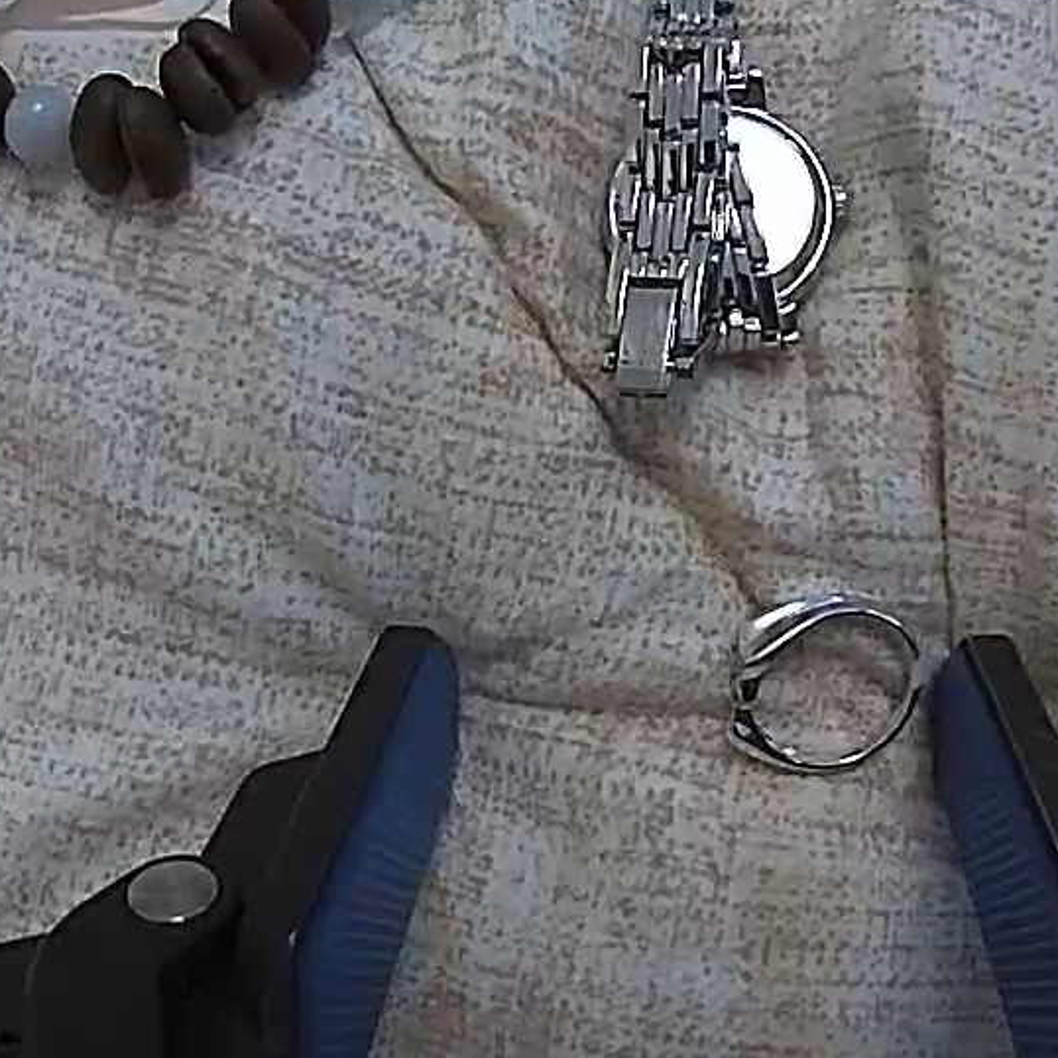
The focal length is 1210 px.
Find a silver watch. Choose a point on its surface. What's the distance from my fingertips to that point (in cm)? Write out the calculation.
Where the fingertips would meet: pixel (691, 667), depth ≈ 13.1 cm
Silver watch: pixel (714, 191), depth ≈ 11.3 cm
Forward = object depth − fingertip depth = 11.3 − 13.1 = -1.8 cm
Right of the fingertips ≈ 0.2 cm
Down from the fingertips ≈ -5.0 cm
Total distance = √(forward² + right² + down²) = √((-1.8)² + 0.2² + (-5.0)²) = 5.3 cm
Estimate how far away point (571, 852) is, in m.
0.095
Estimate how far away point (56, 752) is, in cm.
9.1
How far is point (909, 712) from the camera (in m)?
0.101
